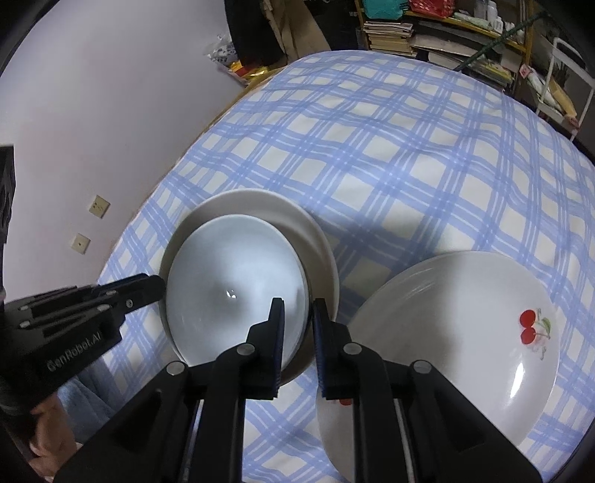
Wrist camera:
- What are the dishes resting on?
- A table with a checked cloth
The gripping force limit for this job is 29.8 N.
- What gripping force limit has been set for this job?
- 29.8 N
- how far away is the spot at pixel 189,181 from the camera in this shot
I need it in millimeters. Format: JSON
- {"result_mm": 281}
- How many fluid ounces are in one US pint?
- 16 fluid ounces
- How far does the bowl seen at 234,286 lie from the point of view of this shot? I need it in millimeters. Format: JSON
- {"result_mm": 152}
- Estimate, in the real 3D scene, the distance from the bowl seen at 234,286 to the checked cloth seen at 390,149. I need it in millimeters. Format: JSON
- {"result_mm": 186}
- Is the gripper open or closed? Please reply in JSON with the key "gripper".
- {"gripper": "open"}
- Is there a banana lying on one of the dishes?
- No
